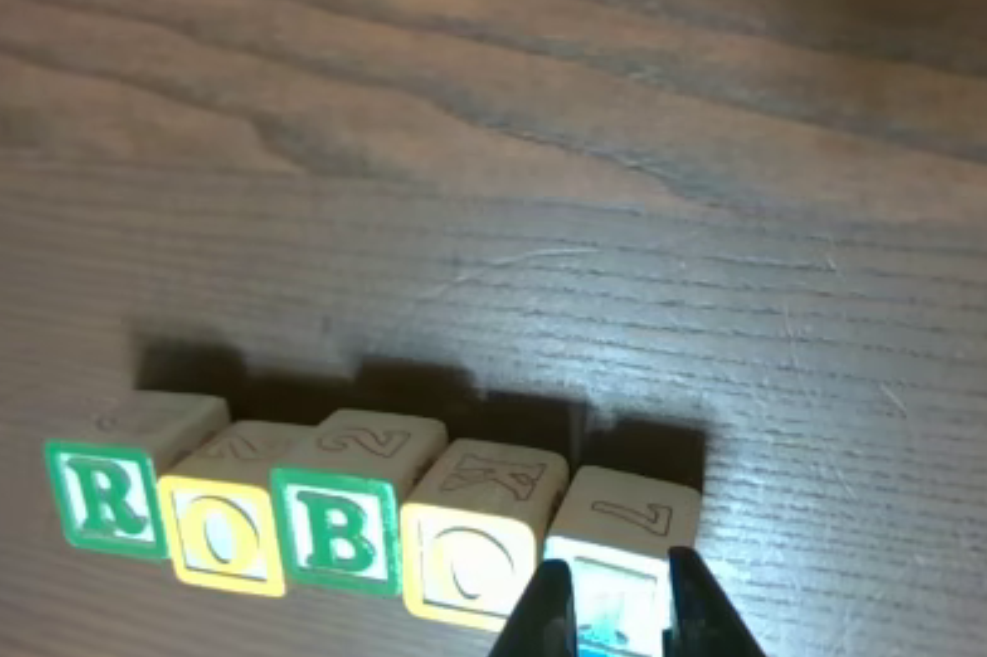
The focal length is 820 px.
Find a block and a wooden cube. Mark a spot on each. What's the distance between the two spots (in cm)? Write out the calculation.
Block: pixel (109, 461), depth ≈ 18.6 cm
Wooden cube: pixel (215, 487), depth ≈ 18.2 cm
Offset in the image plane ≈ 2.7 cm
Depth offset = 18.6 - 18.2 = 0.4 cm
Straight-line distance = sqrt(offset in the image plane^2 + depth offset^2) = sqrt(2.7^2 + 0.4^2) = 2.7 cm
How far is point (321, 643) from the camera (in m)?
0.23
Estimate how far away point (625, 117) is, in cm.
16.8
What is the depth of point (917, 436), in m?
0.18
